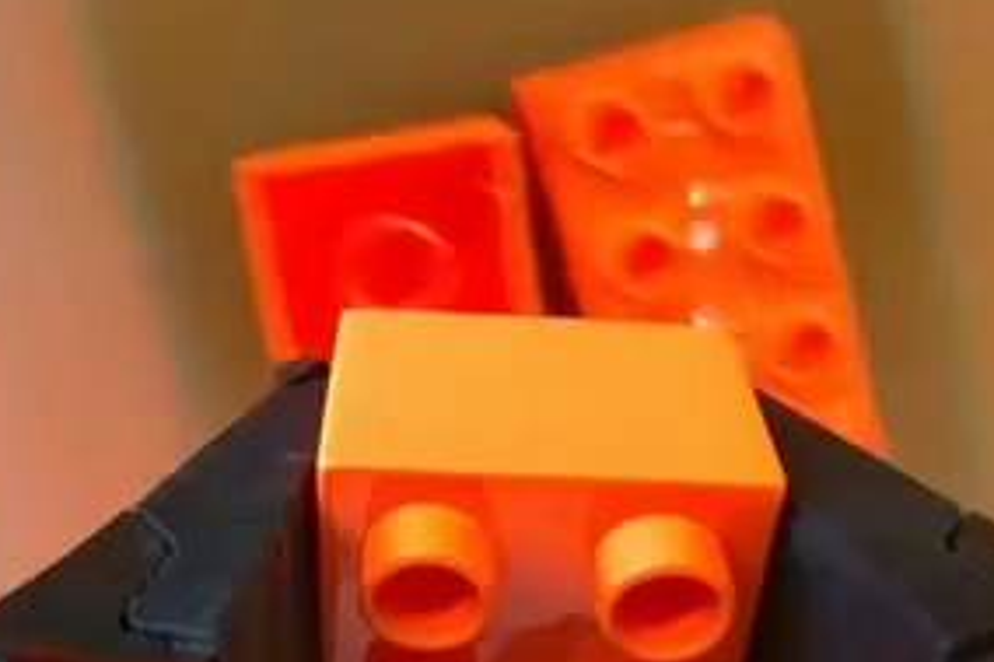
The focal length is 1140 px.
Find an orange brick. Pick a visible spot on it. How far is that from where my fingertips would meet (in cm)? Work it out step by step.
Where the fingertips would meet: at (514, 416), depth: about 11.0 cm
Orange brick: at (551, 467), depth: about 7.4 cm
Ahead = object depth - fingertip depth = 7.4 - 11.0 = -3.6 cm
Right of the fingertips: about -0.1 cm
Down from the fingertips: about -0.3 cm
Distance = sqrt(ahead^2 + right^2 + down^2) = sqrt((-3.6)^2 + (-0.1)^2 + (-0.3)^2) = 3.6 cm
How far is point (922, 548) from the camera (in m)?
0.069
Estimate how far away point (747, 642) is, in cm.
8.4
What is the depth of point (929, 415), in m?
0.168
